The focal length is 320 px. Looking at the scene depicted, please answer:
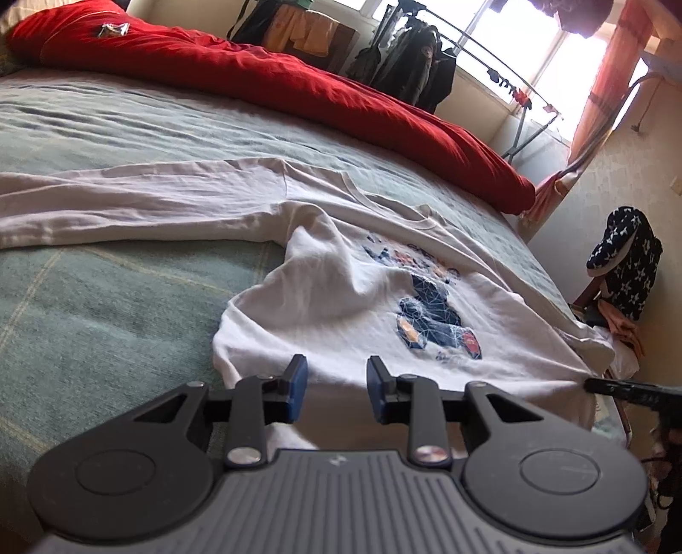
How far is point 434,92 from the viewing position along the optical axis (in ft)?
6.270

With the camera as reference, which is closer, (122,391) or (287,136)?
(122,391)

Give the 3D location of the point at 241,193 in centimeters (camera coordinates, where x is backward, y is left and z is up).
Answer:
(-30.8, 9.9, 9.5)

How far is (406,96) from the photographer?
1.412m

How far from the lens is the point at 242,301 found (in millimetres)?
205

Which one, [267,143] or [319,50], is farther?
[319,50]

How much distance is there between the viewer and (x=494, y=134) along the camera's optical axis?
8.384ft

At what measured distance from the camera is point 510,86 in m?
2.044

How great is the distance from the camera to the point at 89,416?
11.7 cm

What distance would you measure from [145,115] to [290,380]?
19.88 inches

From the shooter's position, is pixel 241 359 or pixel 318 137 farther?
pixel 318 137

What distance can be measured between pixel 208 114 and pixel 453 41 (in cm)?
235.2

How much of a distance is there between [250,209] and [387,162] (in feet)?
1.608

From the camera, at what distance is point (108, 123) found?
0.319 m

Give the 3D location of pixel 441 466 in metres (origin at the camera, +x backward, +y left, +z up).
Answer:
(-0.056, -0.022, -0.038)

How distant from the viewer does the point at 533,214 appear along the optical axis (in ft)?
6.502

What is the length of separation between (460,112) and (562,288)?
1.795 metres

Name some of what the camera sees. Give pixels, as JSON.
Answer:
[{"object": "windows", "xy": [516, 38]}]
